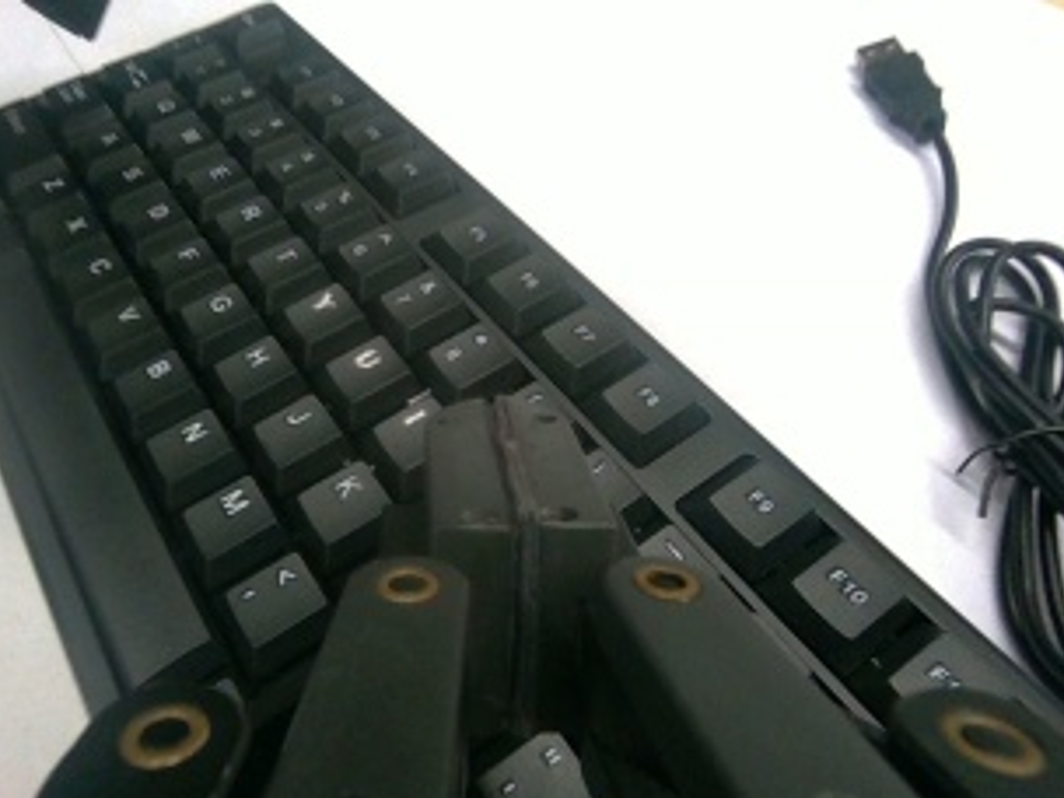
width across the plug at [901, 89] ... 17 millimetres
foreground pick, the plug at [901, 89] vs the keyboard at [239, 281] ... The keyboard
